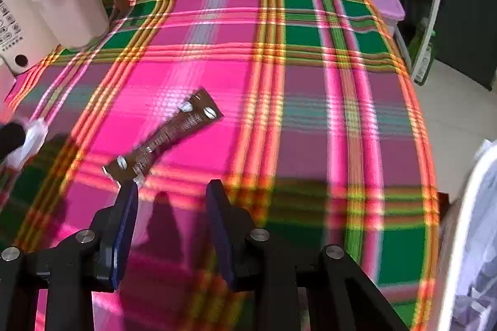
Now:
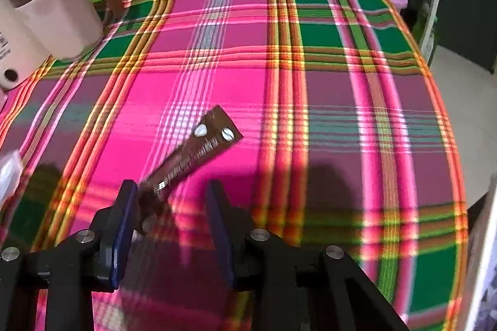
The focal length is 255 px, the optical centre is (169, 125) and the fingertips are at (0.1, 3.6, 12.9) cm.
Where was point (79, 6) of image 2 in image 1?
[90, 2]
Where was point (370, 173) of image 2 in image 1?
[337, 151]
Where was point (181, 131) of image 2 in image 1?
[171, 110]
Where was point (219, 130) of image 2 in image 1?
[203, 109]
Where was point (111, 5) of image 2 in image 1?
[118, 3]
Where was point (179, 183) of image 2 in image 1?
[165, 151]
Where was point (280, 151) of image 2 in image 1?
[254, 129]
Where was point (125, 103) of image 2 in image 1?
[125, 87]
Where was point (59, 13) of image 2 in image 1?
[71, 6]
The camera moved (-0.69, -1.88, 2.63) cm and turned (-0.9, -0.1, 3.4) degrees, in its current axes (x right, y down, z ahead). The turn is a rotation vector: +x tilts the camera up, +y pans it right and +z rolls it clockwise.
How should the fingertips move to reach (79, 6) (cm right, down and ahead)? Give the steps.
Same point in image 1: (90, 2)
Lens distortion: too large to triangulate
Estimated depth ≈ 24.2 cm
Right of the camera ≈ -9.7 cm
Down from the camera ≈ -12.9 cm
Offset = (right, down, depth) − fingertips = (-9.7, -12.9, 24.2) − (0.1, 3.6, 12.9) = (-9.8, -16.5, 11.3) cm
Between the fingers? no
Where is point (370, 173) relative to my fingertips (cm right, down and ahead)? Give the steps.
Same point in image 1: (337, 151)
Lens distortion: too large to triangulate
Estimated depth ≈ 11.0 cm
Right of the camera ≈ 11.6 cm
Down from the camera ≈ 2.7 cm
Offset = (right, down, depth) − fingertips = (11.6, 2.7, 11.0) − (0.1, 3.6, 12.9) = (11.5, -0.9, -1.9) cm
Between the fingers? no
